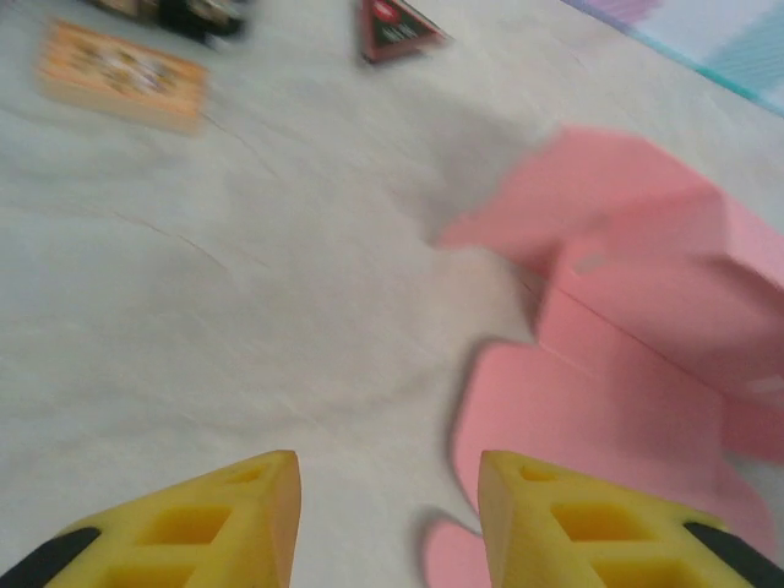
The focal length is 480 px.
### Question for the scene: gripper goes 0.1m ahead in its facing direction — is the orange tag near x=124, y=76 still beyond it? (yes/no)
Yes.

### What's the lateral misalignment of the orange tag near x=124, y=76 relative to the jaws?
Left by 0.112m.

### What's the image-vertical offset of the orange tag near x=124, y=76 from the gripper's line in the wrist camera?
Up by 0.067m.

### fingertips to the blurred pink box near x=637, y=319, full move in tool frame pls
Right by 0.145m, then down by 0.061m, then forward by 0.174m.

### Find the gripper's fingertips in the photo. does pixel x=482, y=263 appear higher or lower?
Higher.

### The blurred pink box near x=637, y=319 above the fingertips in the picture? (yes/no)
Yes.

